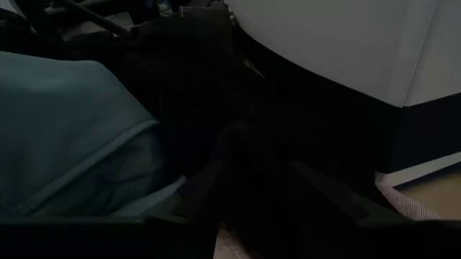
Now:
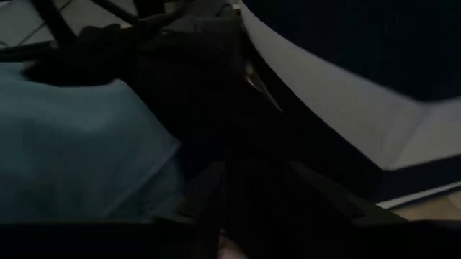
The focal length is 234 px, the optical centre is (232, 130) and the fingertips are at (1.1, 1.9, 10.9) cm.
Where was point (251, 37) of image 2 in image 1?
[242, 24]
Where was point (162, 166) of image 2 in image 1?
[133, 137]
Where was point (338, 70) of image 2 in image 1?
out of view
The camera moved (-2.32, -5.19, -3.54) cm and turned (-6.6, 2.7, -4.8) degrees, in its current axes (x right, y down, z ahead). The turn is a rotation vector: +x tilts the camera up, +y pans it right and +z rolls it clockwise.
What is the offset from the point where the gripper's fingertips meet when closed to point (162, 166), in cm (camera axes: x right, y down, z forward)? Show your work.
Same point in image 1: (133, 137)
Lens distortion: small
Without the rotation = (133, 137) rotated by (6.6, -2.7, 4.8) degrees = (120, 101)
Shift in y = 101 − 166 = -65 px
Pixels from centre = 101 − 130 = -29 px
Depth = (focal length × move down − pixels from centre × move ahead) / shift = (234 × (-5.19) − (-29) × (-3.54)) / (-65) = (-1214.46 − 102.66) / (-65) = -1317.12 / (-65) = 20.3 cm
Right of the camera = (x − centre x) × depth / focal length = (162 − 232) × 20.3 / 234 = -6.1 cm
Down from the camera = (y − centre y) × depth / focal length = (166 − 130) × 20.3 / 234 = 3.1 cm
Offset = (right, down, depth) − fingertips = (-6.1, 3.1, 20.3) − (1.1, 1.9, 10.9) = (-7.2, 1.2, 9.4) cm
Is that point where the fingertips would close? no
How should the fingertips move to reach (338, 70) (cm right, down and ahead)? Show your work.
Same point in image 1: out of view, so can't triangulate
Depth by eye ≈ 17.2 cm
Right of the camera = (x − centre x) × depth / focal length = (338 − 232) × 17.2 / 234 = 7.8 cm
Down from the camera = (y − centre y) × depth / focal length = (70 − 130) × 17.2 / 234 = -4.4 cm
Offset = (right, down, depth) − fingertips = (7.8, -4.4, 17.2) − (1.1, 1.9, 10.9) = (6.7, -6.3, 6.3) cm
Is that point where the fingertips would close? no
